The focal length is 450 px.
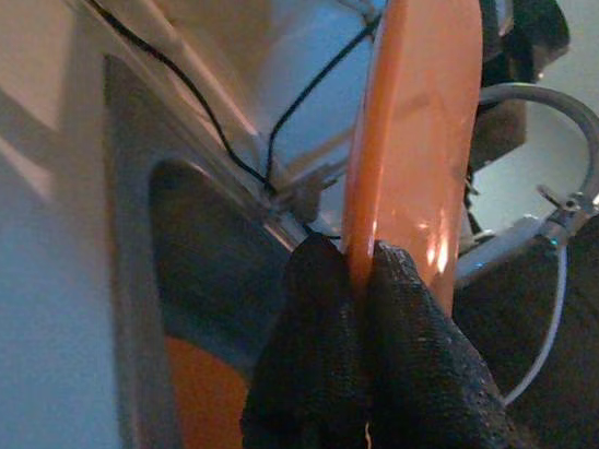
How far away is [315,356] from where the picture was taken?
6.3cm

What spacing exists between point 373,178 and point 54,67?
22.0cm

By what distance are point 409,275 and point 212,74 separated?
16.45 inches

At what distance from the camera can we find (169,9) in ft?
1.285

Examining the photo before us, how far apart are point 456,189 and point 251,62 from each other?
12.49 inches

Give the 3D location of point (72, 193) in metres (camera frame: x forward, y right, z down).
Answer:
(0.196, -0.099, -0.013)

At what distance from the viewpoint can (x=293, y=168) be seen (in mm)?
570

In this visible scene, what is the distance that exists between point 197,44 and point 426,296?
1.348 ft

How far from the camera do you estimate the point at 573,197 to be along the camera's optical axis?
376 mm

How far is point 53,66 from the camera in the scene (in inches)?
9.25

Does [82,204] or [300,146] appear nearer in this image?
[82,204]

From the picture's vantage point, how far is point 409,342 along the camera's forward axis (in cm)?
6.5

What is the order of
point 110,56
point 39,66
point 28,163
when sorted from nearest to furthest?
1. point 28,163
2. point 39,66
3. point 110,56

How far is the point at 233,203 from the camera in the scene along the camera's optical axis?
1.437 ft

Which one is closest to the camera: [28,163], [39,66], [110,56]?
[28,163]

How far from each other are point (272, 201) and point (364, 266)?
446 mm

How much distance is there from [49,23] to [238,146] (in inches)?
10.38

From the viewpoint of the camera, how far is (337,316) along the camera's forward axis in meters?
0.069

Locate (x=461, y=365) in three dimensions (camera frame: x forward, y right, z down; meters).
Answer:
(0.062, 0.023, 0.020)

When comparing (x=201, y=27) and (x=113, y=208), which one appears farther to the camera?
(x=201, y=27)

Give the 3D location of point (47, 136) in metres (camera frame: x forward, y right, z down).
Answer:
(0.200, -0.113, -0.040)

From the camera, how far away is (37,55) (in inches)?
8.93

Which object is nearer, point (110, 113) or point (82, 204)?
point (82, 204)
